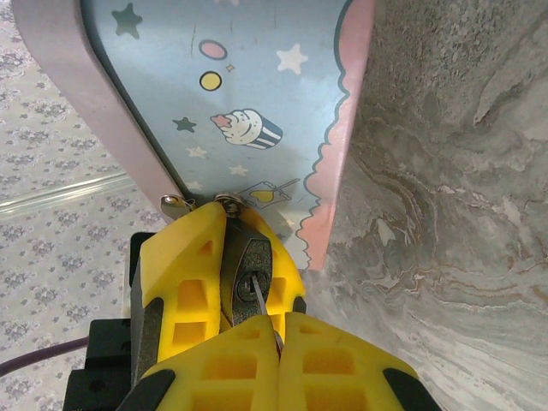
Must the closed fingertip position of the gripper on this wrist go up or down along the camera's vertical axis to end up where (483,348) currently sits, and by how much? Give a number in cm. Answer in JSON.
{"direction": "down", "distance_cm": 2.9}

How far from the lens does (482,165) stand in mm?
120

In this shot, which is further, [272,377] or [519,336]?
[519,336]

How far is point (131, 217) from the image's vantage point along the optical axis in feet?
2.719

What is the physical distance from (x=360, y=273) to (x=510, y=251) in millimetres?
174

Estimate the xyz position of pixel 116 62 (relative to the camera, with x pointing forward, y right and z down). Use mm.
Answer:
(80, -38, -35)

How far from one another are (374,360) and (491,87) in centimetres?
9.4

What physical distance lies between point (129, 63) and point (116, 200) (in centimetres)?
84.8

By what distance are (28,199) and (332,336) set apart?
37.82 inches

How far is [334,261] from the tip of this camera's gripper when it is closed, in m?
0.277

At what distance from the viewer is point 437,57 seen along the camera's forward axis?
126mm

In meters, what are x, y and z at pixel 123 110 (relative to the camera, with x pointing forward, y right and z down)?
(0.091, -0.041, -0.026)

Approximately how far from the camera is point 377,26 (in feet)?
0.522

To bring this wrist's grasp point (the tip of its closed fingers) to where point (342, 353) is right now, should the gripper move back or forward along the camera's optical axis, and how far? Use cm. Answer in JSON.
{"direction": "back", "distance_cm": 2.3}

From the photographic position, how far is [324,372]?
0.241ft

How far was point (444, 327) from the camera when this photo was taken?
176 mm

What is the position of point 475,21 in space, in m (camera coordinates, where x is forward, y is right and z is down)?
(0.105, 0.064, -0.059)

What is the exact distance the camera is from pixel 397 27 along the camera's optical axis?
0.144 m

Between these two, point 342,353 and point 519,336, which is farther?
point 519,336

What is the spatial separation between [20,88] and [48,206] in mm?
375

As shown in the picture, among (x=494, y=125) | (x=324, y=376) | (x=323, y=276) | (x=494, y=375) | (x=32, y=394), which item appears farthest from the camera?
(x=32, y=394)

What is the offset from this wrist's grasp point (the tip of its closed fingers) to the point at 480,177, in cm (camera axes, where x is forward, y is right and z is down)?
(2.8, 7.4, -4.6)

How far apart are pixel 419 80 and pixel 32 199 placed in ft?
3.091

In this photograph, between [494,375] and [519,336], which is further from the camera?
[494,375]

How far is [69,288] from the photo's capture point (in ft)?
2.506

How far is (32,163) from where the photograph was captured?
0.722 meters

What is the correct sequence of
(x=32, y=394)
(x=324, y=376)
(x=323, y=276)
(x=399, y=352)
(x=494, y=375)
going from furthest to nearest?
(x=32, y=394)
(x=323, y=276)
(x=399, y=352)
(x=494, y=375)
(x=324, y=376)
